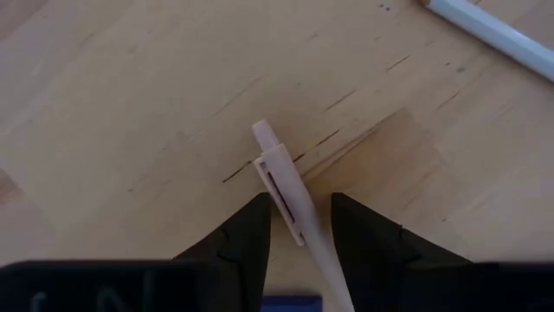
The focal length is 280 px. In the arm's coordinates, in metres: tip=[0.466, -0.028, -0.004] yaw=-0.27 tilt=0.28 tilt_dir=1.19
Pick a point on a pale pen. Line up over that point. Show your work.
Pale pen: pixel (290, 195)
Where the gripper would land: (304, 206)
Error right in the image ≈ -0.005 m
Error up in the image ≈ 0.005 m
Image right, in the arm's axes = (cos(yaw), sin(yaw)) = (cos(-0.27), sin(-0.27)) = (0.964, -0.267)
Image up, in the arm's axes = (-sin(yaw), cos(yaw)) = (0.267, 0.964)
Move = error right × image right + error up × image up = -0.005 × (0.964, -0.267) + 0.005 × (0.267, 0.964) = (-0.003, 0.006) m
Goal = tip + move = (0.466, -0.028) + (-0.003, 0.006) = (0.463, -0.022) m
Length of the move = √((-0.003)² + 0.006²) = 0.007 m
Lined up to begin with (within 0.02 m)? 0.007 < 0.02, so yes
